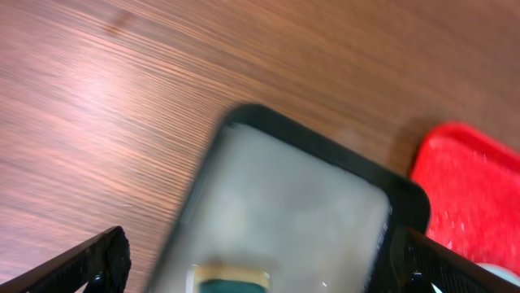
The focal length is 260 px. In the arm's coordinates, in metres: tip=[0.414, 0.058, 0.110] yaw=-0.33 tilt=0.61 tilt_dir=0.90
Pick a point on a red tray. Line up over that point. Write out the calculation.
Red tray: pixel (466, 168)
Where the gripper would land: (225, 205)
Gap right in the picture ≈ 0.255 m
Gap up in the picture ≈ 0.034 m
Picture right, in the arm's axes = (cos(yaw), sin(yaw)) = (cos(-0.33), sin(-0.33)) = (0.946, -0.324)
Picture up, in the arm's axes = (-sin(yaw), cos(yaw)) = (0.324, 0.946)
Move = gap right · picture right + gap up · picture up = 0.255 · (0.946, -0.324) + 0.034 · (0.324, 0.946) = (0.252, -0.050) m
New position = tip + move = (0.414, 0.058) + (0.252, -0.050) = (0.666, 0.008) m
Length of the move = √(0.252² + (-0.050)²) = 0.257 m
Already lined up (within 0.02 m)? 0.257 ≥ 0.02, so no
